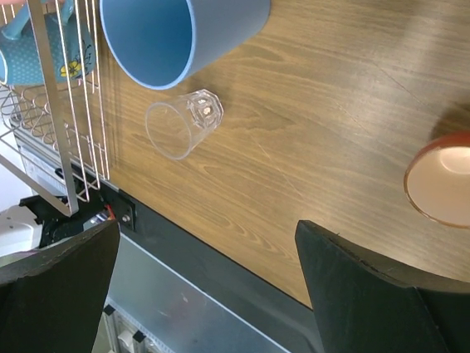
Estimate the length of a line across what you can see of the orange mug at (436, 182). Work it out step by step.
Actual size ~ 6.0 cm
Edges: (436, 139), (436, 221)
Size in the image = 221 - 139 = 82 px
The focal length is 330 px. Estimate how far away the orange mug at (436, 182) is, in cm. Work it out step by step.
Distance from the camera = focal length * actual size / size in the image = 330 * 6.0 / 82 = 24.1 cm
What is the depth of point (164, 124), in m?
0.426
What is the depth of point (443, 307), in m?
0.059
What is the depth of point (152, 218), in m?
0.577
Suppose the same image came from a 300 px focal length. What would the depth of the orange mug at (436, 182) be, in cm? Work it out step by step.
Distance from the camera = focal length * actual size / size in the image = 300 * 6.0 / 82 = 22.0 cm
